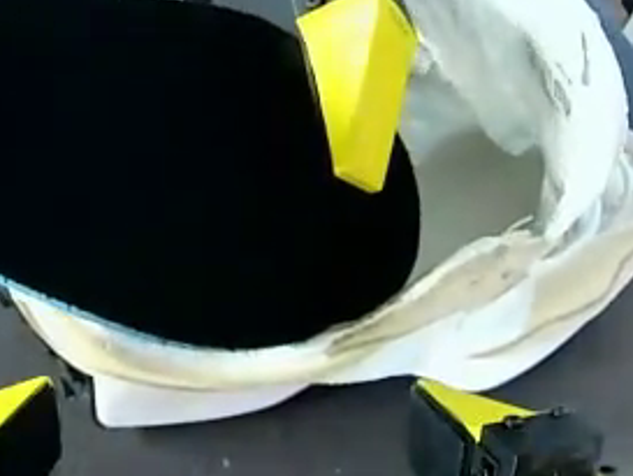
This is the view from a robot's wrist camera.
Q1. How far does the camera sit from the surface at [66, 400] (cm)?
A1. 18 cm

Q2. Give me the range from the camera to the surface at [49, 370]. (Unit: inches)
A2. 7 in

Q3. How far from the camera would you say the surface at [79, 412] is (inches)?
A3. 7 in

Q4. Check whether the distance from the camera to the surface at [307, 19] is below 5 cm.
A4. no

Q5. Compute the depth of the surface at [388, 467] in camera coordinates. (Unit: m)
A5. 0.19 m

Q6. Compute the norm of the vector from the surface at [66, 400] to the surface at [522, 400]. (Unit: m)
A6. 0.20 m

